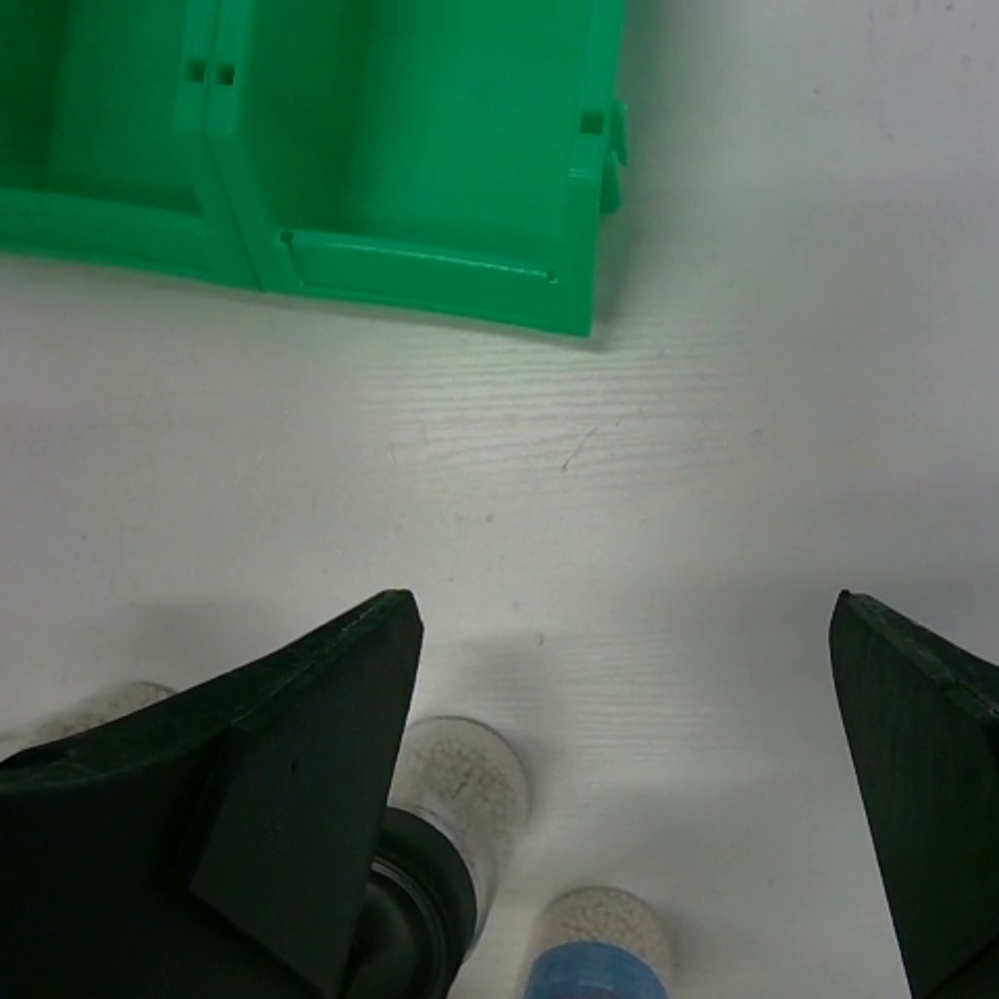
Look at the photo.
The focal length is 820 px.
How far is the black-capped jar seen at <460, 779> displaced sideways from the gripper fingers? No need to be exact. Use a full sentence.

The sideways correction needed to align the end effector with the black-capped jar seen at <460, 779> is 54 millimetres left.

Is 300 millimetres more than the distance from the fingertips to the blue-labelled jar seen at <596, 954>? Return a boolean.

True

In the direction the gripper is pointing, how far off is the black-capped jar seen at <460, 779>? No need to be exact. Use a full sentence.

Along the tool axis, the black-capped jar seen at <460, 779> sits beyond the tool tip by 28 millimetres.

